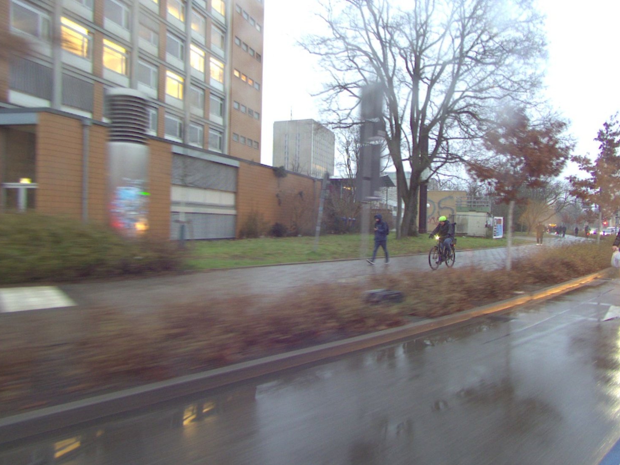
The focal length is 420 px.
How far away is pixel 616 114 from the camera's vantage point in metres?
19.3

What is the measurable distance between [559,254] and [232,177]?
17.8m

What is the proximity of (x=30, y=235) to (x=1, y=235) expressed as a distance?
0.54 m

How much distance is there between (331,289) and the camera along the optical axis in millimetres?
6595

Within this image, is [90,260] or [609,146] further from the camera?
[609,146]

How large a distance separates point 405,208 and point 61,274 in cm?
1939

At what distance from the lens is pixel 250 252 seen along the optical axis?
1449cm

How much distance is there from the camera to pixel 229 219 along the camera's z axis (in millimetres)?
25319

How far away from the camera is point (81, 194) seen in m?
16.2

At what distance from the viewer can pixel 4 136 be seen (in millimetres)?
15935

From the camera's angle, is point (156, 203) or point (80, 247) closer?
point (80, 247)

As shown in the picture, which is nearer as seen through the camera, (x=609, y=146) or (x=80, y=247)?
(x=80, y=247)

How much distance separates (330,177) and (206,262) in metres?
5.55

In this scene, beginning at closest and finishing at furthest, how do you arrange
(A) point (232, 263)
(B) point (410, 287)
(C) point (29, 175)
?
(B) point (410, 287) → (A) point (232, 263) → (C) point (29, 175)

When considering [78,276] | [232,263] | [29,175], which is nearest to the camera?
[78,276]

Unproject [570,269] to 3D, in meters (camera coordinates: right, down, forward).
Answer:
(7.63, 1.03, 12.40)

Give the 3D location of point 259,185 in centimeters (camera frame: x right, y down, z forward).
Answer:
(-343, -303, 2804)

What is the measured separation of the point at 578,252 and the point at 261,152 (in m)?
44.3

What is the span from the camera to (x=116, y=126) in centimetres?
974

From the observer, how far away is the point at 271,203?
96.8 ft

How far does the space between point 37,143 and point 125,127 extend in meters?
7.52

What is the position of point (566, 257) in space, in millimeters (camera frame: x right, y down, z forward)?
(8111, 767, 13403)

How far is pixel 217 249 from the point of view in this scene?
50.0 ft
